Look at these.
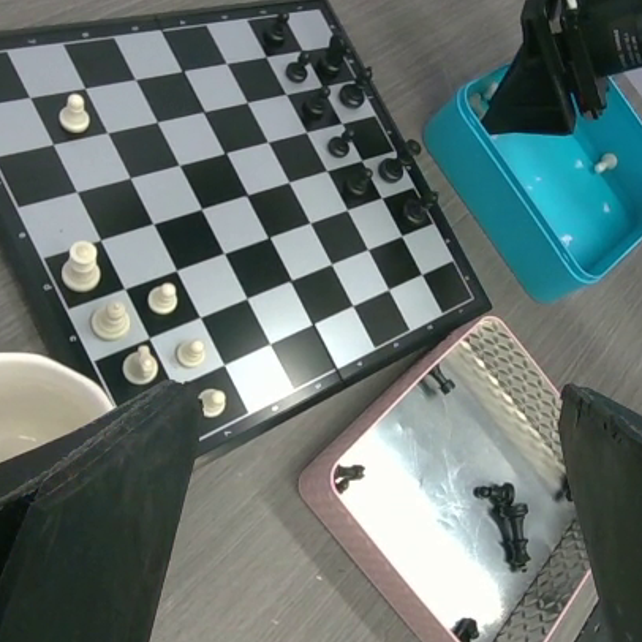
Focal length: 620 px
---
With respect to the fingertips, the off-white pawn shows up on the left side of the frame.
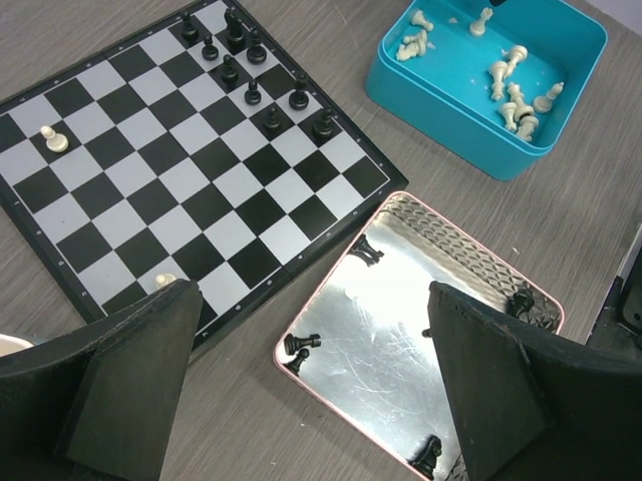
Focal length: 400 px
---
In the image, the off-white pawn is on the left.
